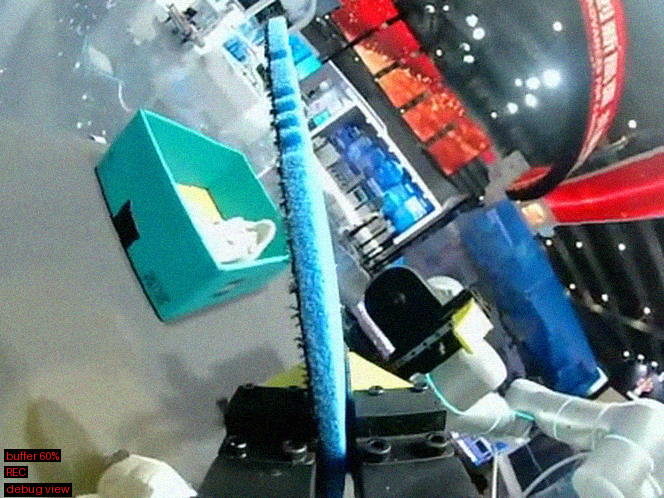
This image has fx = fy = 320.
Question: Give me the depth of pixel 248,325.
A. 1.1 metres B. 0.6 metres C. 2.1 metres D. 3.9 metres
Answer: B. 0.6 metres

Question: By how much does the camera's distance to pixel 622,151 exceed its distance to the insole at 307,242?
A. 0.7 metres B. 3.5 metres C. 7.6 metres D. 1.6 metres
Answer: B. 3.5 metres

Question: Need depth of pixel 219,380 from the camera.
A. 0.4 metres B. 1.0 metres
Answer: A. 0.4 metres

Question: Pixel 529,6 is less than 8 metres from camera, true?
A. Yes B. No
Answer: A. Yes

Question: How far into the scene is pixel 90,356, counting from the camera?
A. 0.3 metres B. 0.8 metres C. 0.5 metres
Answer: A. 0.3 metres

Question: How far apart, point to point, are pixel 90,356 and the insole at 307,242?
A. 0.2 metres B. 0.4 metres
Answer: B. 0.4 metres

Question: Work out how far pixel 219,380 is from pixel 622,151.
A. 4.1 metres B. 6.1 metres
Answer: B. 6.1 metres

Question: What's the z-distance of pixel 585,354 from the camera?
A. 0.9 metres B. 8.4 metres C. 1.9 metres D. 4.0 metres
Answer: C. 1.9 metres

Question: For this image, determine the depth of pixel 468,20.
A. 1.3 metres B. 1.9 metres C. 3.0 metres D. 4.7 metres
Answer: D. 4.7 metres

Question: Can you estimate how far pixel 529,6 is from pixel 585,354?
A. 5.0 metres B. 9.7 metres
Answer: A. 5.0 metres

